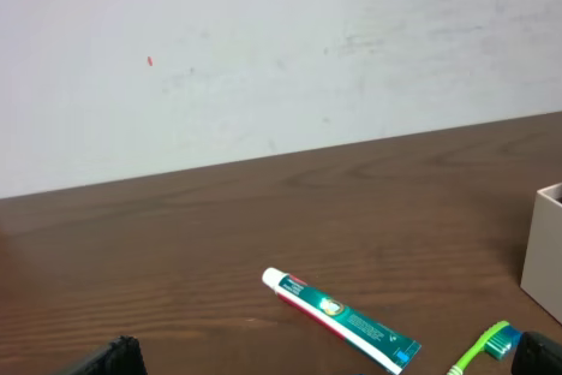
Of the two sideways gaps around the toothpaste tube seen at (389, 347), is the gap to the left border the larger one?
yes
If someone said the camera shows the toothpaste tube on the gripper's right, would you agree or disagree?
agree
